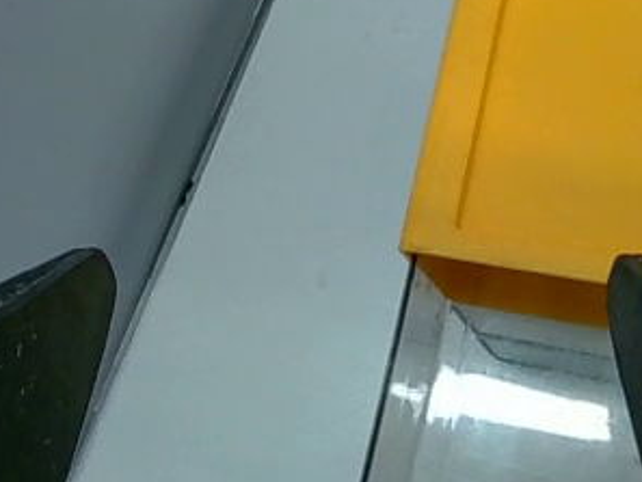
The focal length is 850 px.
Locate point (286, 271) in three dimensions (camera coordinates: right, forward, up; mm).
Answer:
(-19, 502, -17)

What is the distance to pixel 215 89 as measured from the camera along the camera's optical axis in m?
0.575

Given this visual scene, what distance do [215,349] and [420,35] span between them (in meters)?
0.227

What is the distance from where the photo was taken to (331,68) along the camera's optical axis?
1.744 feet

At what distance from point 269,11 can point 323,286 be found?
0.197 meters

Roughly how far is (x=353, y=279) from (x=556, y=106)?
26.6 centimetres

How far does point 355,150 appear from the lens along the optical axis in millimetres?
510

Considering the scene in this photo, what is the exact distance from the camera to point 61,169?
477mm

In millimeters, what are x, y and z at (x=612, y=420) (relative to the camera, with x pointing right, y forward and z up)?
(147, 422, -90)

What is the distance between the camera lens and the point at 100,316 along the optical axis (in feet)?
0.488

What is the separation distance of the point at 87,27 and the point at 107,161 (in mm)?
85

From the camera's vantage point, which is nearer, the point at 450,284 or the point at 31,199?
the point at 450,284

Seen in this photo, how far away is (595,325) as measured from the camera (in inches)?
11.06

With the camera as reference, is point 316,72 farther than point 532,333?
Yes

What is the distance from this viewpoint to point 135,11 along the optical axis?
0.491 meters

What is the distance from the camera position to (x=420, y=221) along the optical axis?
23.3 centimetres

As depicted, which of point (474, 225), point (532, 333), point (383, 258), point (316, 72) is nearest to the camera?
point (474, 225)

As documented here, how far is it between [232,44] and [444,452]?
12.21 inches

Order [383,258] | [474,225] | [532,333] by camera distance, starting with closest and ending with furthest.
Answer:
1. [474,225]
2. [532,333]
3. [383,258]

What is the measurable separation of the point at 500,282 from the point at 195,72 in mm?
364

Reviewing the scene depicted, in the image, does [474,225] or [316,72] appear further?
[316,72]

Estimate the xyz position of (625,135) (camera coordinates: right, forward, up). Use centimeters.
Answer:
(8.3, 22.4, 2.9)

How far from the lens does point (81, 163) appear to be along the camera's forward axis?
49.1 centimetres
